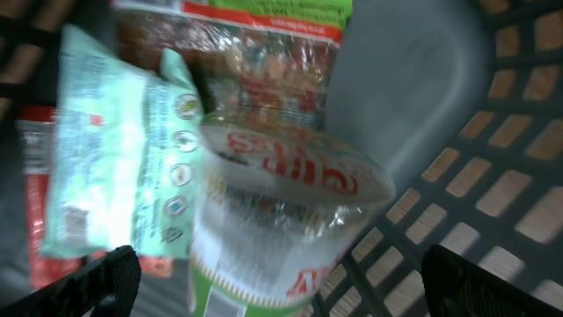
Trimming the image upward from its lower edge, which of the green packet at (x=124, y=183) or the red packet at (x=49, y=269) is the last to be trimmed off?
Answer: the green packet
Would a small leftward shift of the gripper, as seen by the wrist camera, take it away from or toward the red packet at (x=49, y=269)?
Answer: toward
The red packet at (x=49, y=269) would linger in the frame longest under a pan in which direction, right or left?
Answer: left
